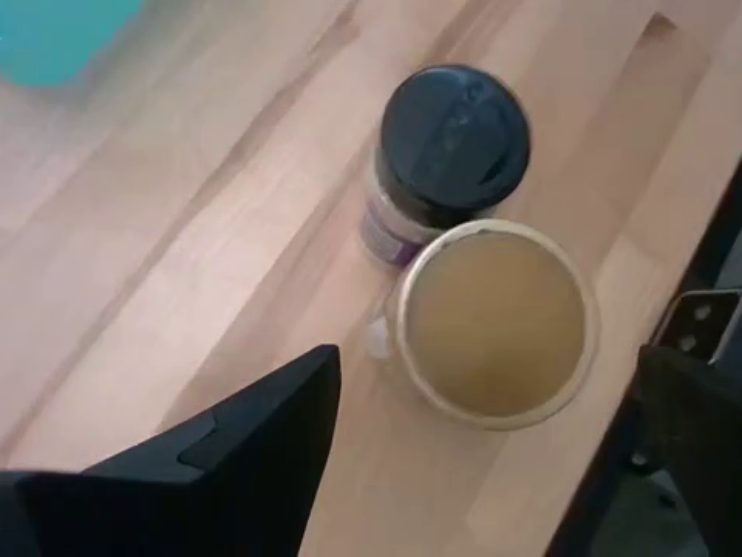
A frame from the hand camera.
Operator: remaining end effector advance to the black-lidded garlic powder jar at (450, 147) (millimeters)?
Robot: 49
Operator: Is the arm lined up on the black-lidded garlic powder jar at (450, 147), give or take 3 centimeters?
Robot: no
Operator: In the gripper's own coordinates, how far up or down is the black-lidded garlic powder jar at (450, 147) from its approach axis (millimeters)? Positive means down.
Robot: -43
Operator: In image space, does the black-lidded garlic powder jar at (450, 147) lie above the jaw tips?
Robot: yes
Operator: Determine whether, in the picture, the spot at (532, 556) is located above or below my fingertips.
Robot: below
